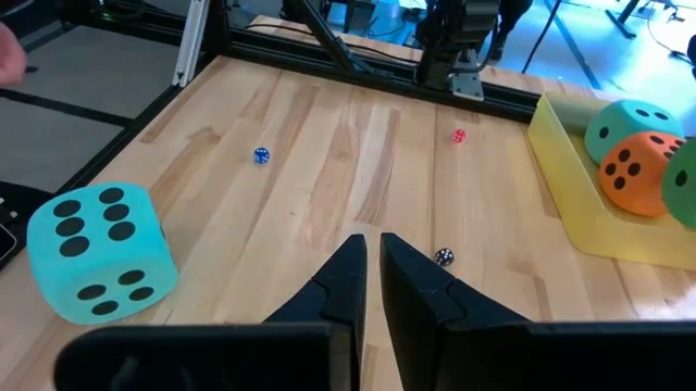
Which of the green die at column 680, row 173 and the small blue ball at column 262, row 155 is closer to the fingertips of the robot arm?
(A) the small blue ball (B) the green die
(A) the small blue ball
